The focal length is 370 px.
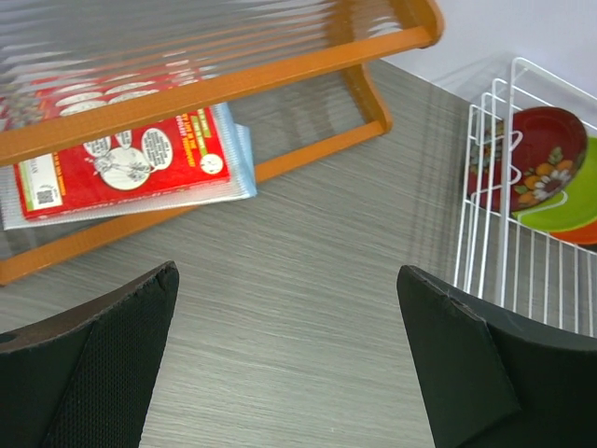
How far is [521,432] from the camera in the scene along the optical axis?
0.07 meters

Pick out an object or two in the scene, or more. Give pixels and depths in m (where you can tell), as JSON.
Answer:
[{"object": "orange-brown wooden slatted shelf", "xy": [234, 89], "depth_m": 0.297}, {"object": "rack", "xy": [480, 215]}, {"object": "red printed packet", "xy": [130, 163], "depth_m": 0.369}]

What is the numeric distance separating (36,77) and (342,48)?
0.31 meters

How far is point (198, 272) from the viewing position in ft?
1.33

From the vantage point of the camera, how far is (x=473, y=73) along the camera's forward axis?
554mm

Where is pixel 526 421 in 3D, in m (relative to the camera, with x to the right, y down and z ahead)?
(0.045, 0.039, 0.072)

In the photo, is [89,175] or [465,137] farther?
[465,137]

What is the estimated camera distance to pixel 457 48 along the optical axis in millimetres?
518

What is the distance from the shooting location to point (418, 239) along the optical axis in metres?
0.51

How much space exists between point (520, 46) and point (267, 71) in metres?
0.39

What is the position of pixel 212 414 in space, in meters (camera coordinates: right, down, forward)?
(-0.090, 0.195, 0.375)

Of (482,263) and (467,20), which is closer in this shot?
(467,20)

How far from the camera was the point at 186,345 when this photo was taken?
382mm

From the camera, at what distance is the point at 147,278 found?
0.12 meters

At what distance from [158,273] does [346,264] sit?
35.4 cm

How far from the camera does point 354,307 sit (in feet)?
1.49

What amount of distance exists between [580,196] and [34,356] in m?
0.61

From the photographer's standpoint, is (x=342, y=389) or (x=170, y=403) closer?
(x=170, y=403)
